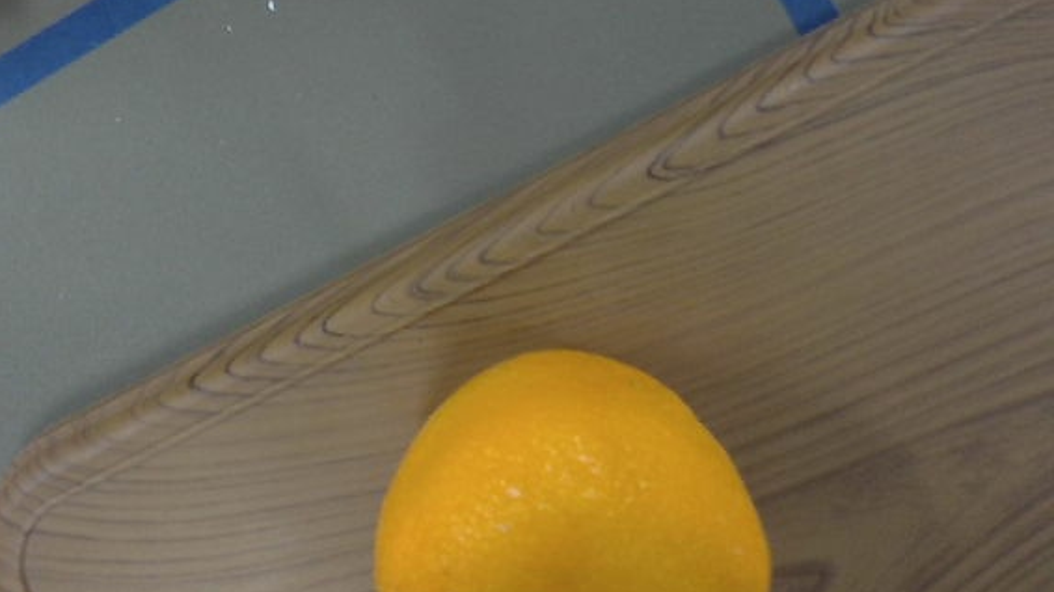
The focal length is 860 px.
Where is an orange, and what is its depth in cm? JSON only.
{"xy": [570, 490], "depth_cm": 14.5}
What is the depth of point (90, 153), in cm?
20.7
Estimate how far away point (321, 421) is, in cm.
19.6
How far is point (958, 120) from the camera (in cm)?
18.7
